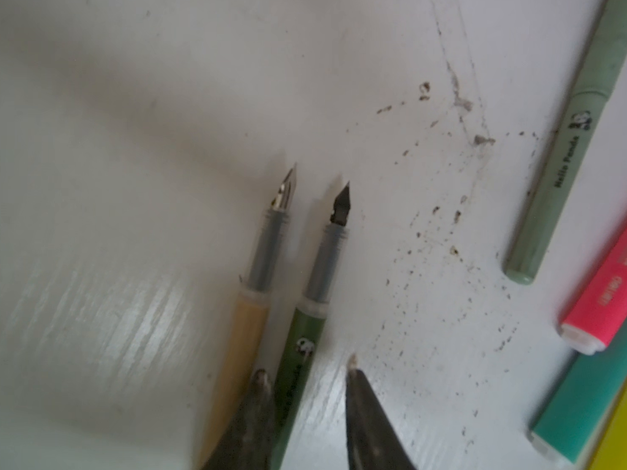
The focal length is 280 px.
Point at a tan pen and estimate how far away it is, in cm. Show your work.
Pixel: (251, 313)
Opposite edges: (233, 315), (265, 323)
Apparent size = sqrt((265 - 233)^2 + (323 - 315)^2) = 33 px
Real size ≈ 1.1 cm
Depth = focal length * real size / apparent size = 280 * 1.1 / 33 = 9.3 cm
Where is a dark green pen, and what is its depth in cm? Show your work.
Pixel: (313, 308)
Opposite edges: (291, 325), (321, 334)
Apparent size = sqrt((321 - 291)^2 + (334 - 325)^2) = 31 px
Real size ≈ 1.1 cm
Depth = focal length * real size / apparent size = 280 * 1.1 / 31 = 9.9 cm
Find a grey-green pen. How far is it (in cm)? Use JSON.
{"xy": [591, 92], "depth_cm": 11.7}
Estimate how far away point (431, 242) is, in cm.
11.5
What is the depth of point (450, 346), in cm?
12.0
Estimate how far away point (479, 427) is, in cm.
12.6
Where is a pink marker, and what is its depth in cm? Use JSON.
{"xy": [591, 324], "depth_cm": 12.2}
